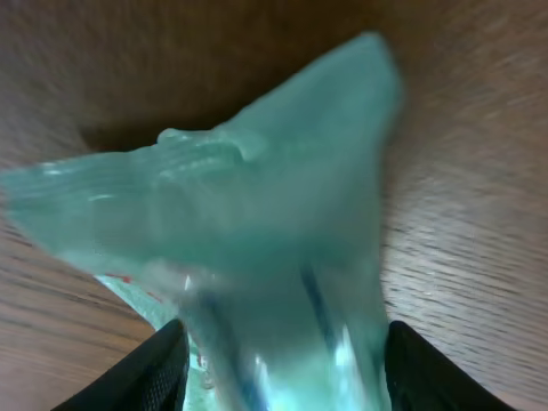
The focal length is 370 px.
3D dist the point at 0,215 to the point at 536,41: 136 mm
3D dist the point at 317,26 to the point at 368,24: 10 mm
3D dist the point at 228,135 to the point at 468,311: 84 mm
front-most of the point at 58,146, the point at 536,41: the point at 536,41
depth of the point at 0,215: 103 mm
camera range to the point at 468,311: 105 mm
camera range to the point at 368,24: 72 mm
